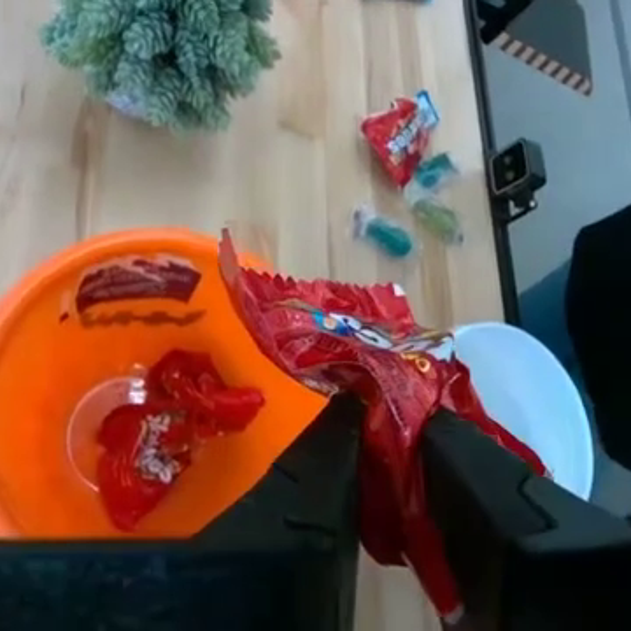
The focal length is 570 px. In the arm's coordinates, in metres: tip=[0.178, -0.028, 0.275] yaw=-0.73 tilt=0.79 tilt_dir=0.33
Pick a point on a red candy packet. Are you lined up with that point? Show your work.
Red candy packet: pixel (339, 333)
Spot straight below the gripper: (155, 482)
Error right in the image: about -0.007 m (measured in the arm's xy plane; from this camera angle, the point appears right of the landing spot)
Error up in the image: about 0.018 m
Image right, in the arm's axes = (cos(yaw), sin(yaw)) = (cos(-0.73), sin(-0.73)) = (0.745, -0.667)
Image up, in the arm's axes = (-sin(yaw), cos(yaw)) = (0.667, 0.745)
Move = error right * image right + error up * image up = -0.007 * (0.745, -0.667) + 0.018 * (0.667, 0.745) = (0.007, 0.018) m
Goal = tip + move = (0.178, -0.028) + (0.007, 0.018) = (0.185, -0.010) m
Length of the move = sqrt(0.007^2 + 0.018^2) = 0.019 m
Lined up (within 0.02 m)? 0.019 < 0.02, so yes
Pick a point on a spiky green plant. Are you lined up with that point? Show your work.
Spiky green plant: pixel (172, 55)
Spot straight below the gripper: (155, 482)
Error right in the image: about -0.026 m (measured in the arm's xy plane; from this camera angle, the point appears right of the landing spot)
Error up in the image: about 0.237 m
Image right, in the arm's axes = (cos(yaw), sin(yaw)) = (cos(-0.73), sin(-0.73)) = (0.745, -0.667)
Image up, in the arm's axes = (-sin(yaw), cos(yaw)) = (0.667, 0.745)
Move = error right * image right + error up * image up = -0.026 * (0.745, -0.667) + 0.237 * (0.667, 0.745) = (0.139, 0.194) m
Goal = tip + move = (0.178, -0.028) + (0.139, 0.194) = (0.317, 0.166) m
Length of the move = sqrt(0.139^2 + 0.194^2) = 0.239 m
Lined up (within 0.02 m)? 0.239 >= 0.02, so no
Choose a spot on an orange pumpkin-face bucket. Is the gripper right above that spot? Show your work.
Orange pumpkin-face bucket: pixel (121, 300)
Spot straight below the gripper: (155, 482)
Error right in the image: about -0.035 m
Error up in the image: about 0.088 m
Image right, in the arm's axes = (cos(yaw), sin(yaw)) = (cos(-0.73), sin(-0.73)) = (0.745, -0.667)
Image up, in the arm's axes = (-sin(yaw), cos(yaw)) = (0.667, 0.745)
Move = error right * image right + error up * image up = -0.035 * (0.745, -0.667) + 0.088 * (0.667, 0.745) = (0.033, 0.089) m
Goal = tip + move = (0.178, -0.028) + (0.033, 0.089) = (0.211, 0.061) m
Length of the move = sqrt(0.033^2 + 0.089^2) = 0.095 m
Lined up (within 0.02 m)? 0.095 >= 0.02, so no
